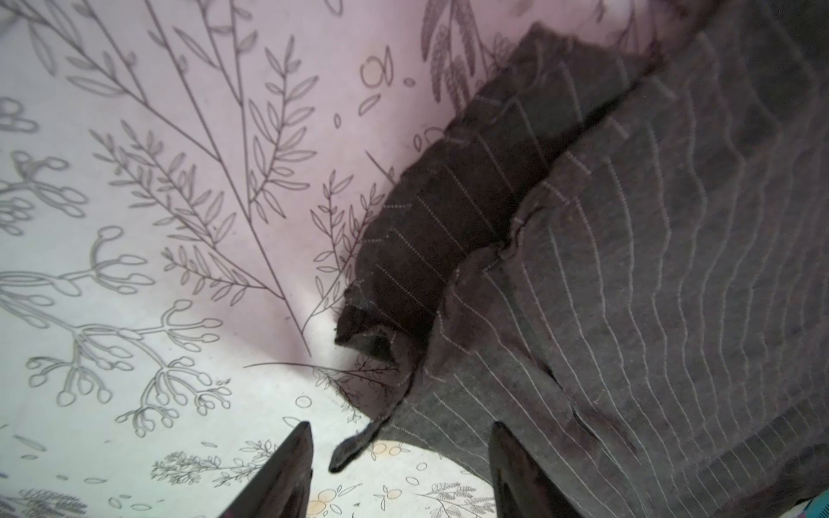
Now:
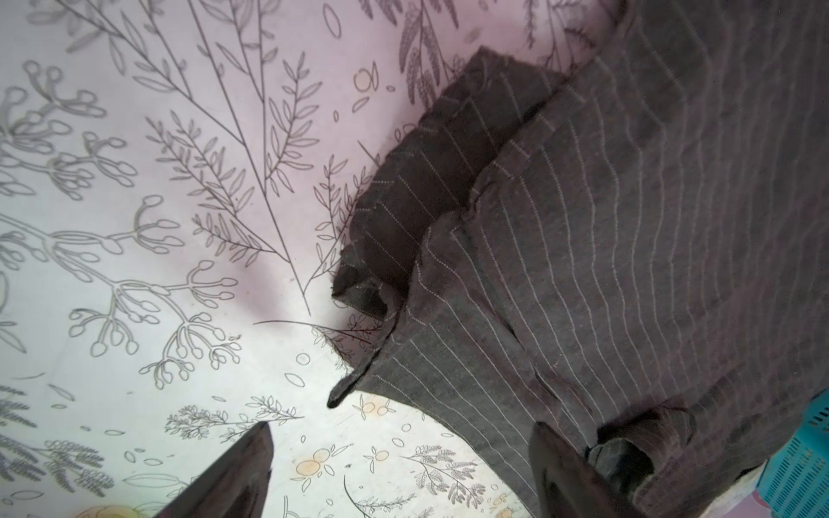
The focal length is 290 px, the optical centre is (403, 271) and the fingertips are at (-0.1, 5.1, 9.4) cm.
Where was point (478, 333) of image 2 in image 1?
[509, 377]
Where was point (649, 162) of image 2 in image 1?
[751, 174]
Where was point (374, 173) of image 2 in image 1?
[386, 192]
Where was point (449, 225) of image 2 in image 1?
[482, 263]
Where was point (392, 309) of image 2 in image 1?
[408, 368]
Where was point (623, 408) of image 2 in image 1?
[671, 445]
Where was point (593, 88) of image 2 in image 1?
[689, 79]
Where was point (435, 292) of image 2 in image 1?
[459, 345]
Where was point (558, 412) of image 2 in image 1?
[598, 454]
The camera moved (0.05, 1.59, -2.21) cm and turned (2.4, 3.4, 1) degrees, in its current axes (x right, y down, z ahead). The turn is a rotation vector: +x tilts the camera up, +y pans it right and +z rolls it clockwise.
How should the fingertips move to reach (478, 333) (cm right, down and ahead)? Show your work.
In image 1: (509, 377)
Lens distortion: small
Without the rotation = (509, 377) rotated by (-2.4, -3.4, -1) degrees = (493, 387)
Parallax in y = 387 - 333 = 54 px
Pixels from centre = 387 - 271 = 116 px
Depth = (focal length × move down - pixels from centre × move ahead) / parallax = (290 × 1.59 - 116 × (-2.21)) / 54 = (461.1 - (-256.36)) / 54 = 717.46 / 54 = 13.3 cm
Right of the camera ≈ 3.4 cm
Down from the camera ≈ 2.6 cm
From the fingertips = (right, down, depth) - fingertips = (3.4, 2.6, 13.3) - (-0.1, 5.1, 9.4) = (3.5, -2.5, 3.9) cm
Is that point where the fingertips would close? no
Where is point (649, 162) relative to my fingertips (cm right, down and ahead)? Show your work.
In image 1: (751, 174)
Lens distortion: small
Without the rotation = (751, 174) rotated by (-2.4, -3.4, -1) degrees = (706, 188)
Parallax in x = 706 - 649 = 57 px
Pixels from centre = 706 - 403 = 303 px
Depth = (focal length × move right - pixels from centre × move ahead) / parallax = (290 × 0.05 - 303 × (-2.21)) / 57 = (14.5 - (-669.63)) / 57 = 684.13 / 57 = 12.0 cm
Right of the camera ≈ 10.2 cm
Down from the camera ≈ -4.2 cm
From the fingertips = (right, down, depth) - fingertips = (10.2, -4.2, 12.0) - (-0.1, 5.1, 9.4) = (10.3, -9.3, 2.6) cm
Is that point where the fingertips would close? no
